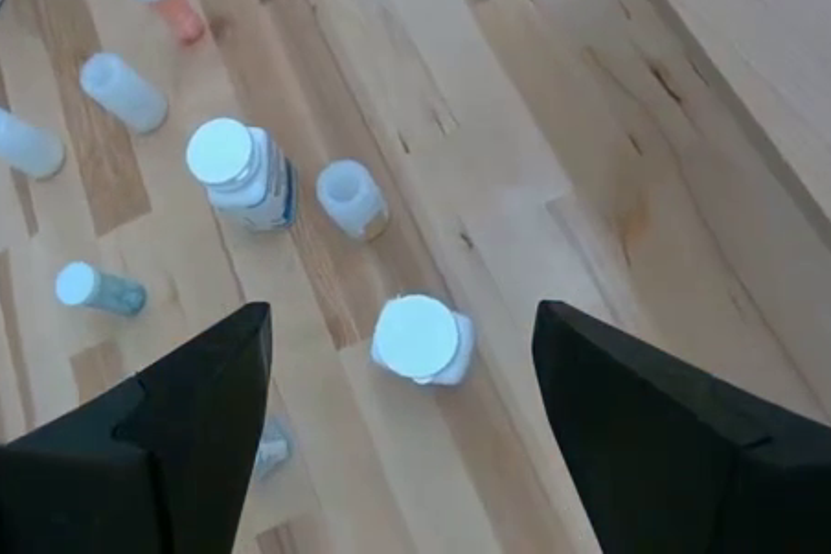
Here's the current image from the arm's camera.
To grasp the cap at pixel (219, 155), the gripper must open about 0.038 m.
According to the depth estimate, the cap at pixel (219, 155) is 0.331 m from the camera.
